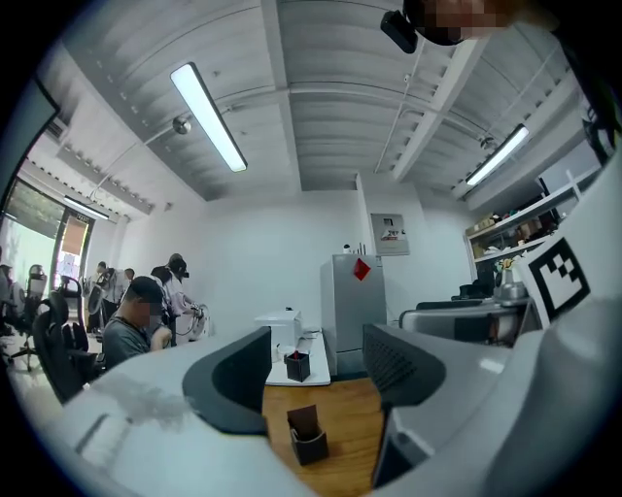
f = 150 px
So which is further, the spot at (262, 227) or the spot at (339, 289)?
Answer: the spot at (262, 227)
Camera-to-spot at (413, 221) range?
Answer: 1.72 meters
Say the depth of the spot at (279, 196).
Answer: 2.04 meters
Estimate the camera's range to the spot at (210, 262).
Answer: 1.80 meters
Roughly how far is the spot at (262, 227) from the spot at (413, 221) in the actual scene?
Answer: 2.02 meters
